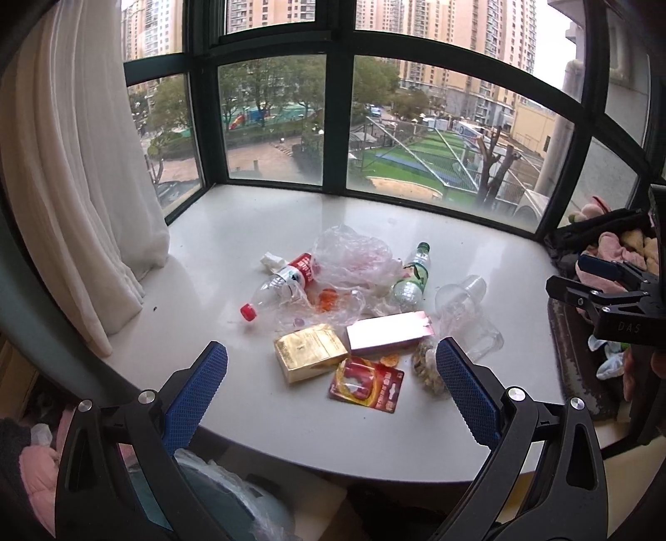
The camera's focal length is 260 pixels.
Operator: Now determine: pixel x=314, y=345 or pixel x=398, y=225, which is farther from the camera?
Robot: pixel x=398, y=225
Operator: Please compute the straight-line distance between pixel x=370, y=256 and pixel x=341, y=179. [m]
Robot: 0.398 m
Operator: Give the depth of pixel x=351, y=412 relative to the camera. [m]
Robot: 0.364 m
